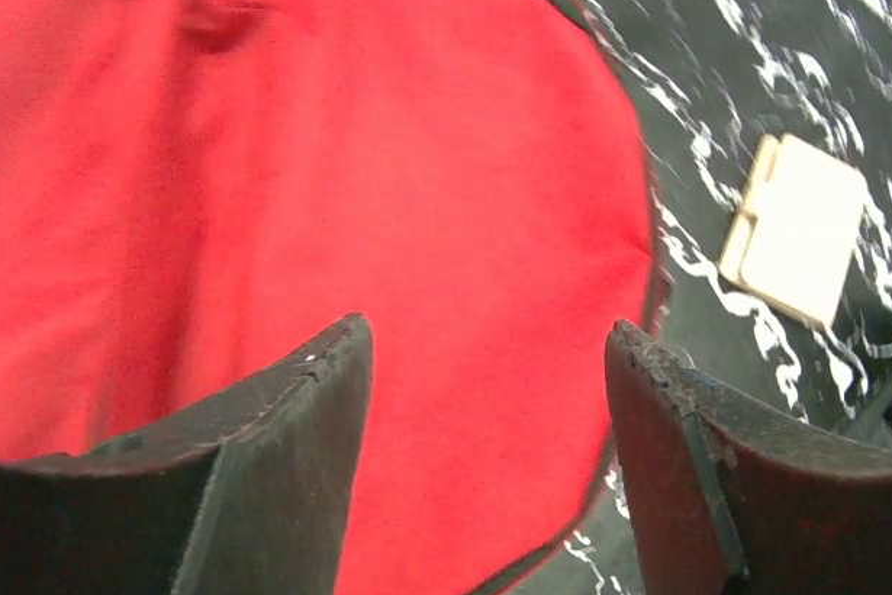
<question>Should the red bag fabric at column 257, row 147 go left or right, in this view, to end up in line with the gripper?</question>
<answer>right</answer>
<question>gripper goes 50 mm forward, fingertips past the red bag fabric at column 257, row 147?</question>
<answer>no</answer>
